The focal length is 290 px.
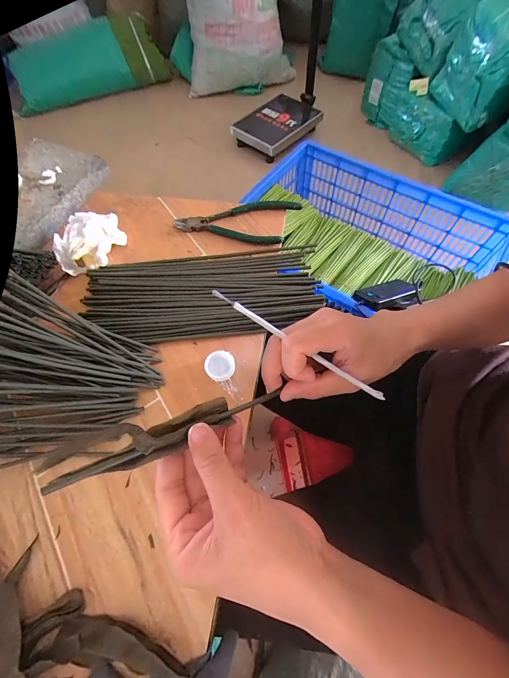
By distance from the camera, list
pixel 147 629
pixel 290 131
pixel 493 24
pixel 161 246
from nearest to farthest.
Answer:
pixel 147 629 → pixel 161 246 → pixel 493 24 → pixel 290 131

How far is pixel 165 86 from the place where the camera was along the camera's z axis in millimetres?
1572

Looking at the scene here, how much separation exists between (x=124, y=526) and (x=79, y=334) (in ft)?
0.641

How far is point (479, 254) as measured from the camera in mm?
814

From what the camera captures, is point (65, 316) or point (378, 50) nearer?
point (65, 316)

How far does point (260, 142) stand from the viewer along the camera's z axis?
1.360m

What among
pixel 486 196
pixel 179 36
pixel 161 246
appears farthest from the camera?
pixel 179 36

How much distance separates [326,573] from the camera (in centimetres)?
15.2

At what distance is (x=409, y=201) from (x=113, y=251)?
2.639ft

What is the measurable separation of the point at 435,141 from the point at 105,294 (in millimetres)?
1492

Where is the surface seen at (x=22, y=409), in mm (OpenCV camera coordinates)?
(-229, 69, 288)

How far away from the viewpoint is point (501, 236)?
74.5 cm

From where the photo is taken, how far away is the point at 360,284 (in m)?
0.744

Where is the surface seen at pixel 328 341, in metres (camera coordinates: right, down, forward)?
(0.051, 0.002, 0.201)

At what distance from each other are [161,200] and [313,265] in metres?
0.449

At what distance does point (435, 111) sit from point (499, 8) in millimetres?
290

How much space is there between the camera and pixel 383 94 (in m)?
1.379

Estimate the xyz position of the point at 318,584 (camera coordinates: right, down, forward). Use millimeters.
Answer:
(32, 122, 145)

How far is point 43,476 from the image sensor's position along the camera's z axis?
0.291 meters

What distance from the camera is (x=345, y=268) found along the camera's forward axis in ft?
2.523

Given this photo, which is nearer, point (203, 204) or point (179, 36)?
point (203, 204)

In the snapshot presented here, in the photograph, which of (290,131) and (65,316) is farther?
(290,131)

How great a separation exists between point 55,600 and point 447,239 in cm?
106.0
